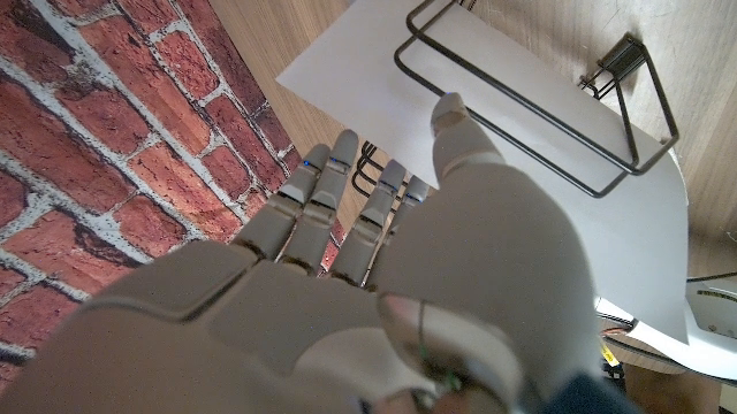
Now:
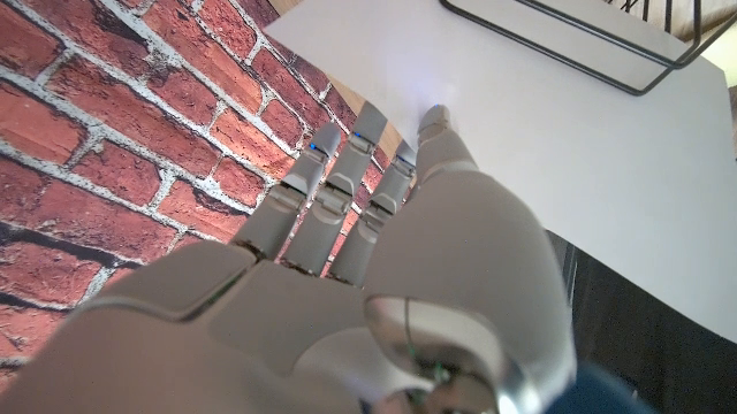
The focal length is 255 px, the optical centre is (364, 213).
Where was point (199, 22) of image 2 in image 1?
[154, 52]
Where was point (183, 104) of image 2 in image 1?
[101, 125]
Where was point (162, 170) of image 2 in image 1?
[35, 194]
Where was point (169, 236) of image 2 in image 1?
[8, 284]
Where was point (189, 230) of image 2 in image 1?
[47, 280]
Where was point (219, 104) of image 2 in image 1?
[151, 136]
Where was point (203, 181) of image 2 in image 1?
[96, 217]
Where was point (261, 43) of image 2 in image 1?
[223, 90]
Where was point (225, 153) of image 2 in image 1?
[141, 190]
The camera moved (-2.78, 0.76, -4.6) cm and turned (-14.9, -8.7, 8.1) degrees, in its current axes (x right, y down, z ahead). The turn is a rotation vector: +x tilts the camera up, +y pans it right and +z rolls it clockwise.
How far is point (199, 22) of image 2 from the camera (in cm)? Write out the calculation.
In image 1: (154, 52)
Lens distortion: small, but non-square pixels can throw off triangulation
Estimated depth ≈ 40.0 cm
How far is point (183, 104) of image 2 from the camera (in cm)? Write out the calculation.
In image 1: (101, 125)
Lens distortion: small, but non-square pixels can throw off triangulation
Estimated depth ≈ 39.1 cm
